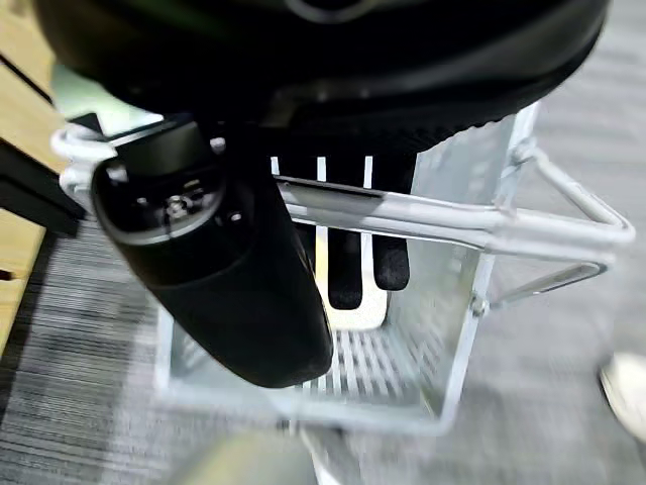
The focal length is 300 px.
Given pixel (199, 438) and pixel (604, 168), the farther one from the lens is pixel (604, 168).
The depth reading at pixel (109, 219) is 5.9 cm.
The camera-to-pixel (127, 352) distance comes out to 61.2 cm.
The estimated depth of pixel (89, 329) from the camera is 62.1 cm.
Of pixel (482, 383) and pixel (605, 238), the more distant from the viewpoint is pixel (482, 383).
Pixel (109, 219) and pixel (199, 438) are 65.6 cm apart.
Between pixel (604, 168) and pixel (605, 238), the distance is 87.7 cm.
